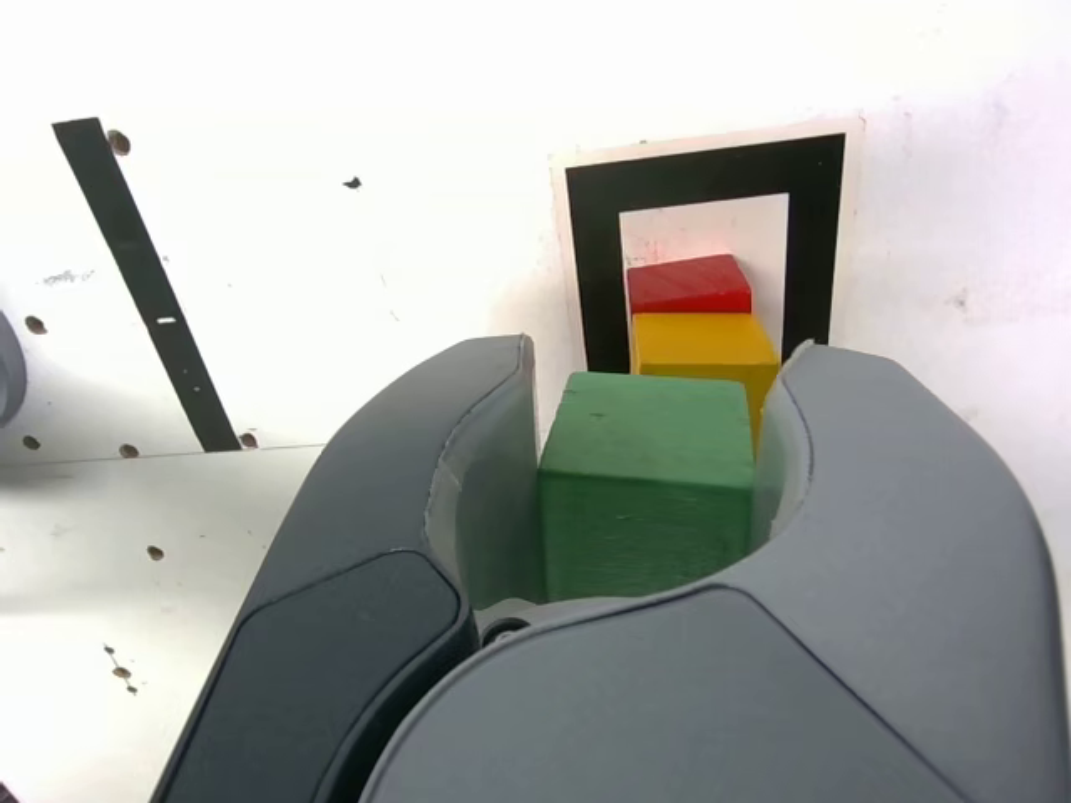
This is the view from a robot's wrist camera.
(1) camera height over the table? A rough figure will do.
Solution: 249mm
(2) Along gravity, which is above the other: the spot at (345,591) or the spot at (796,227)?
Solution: The spot at (345,591)
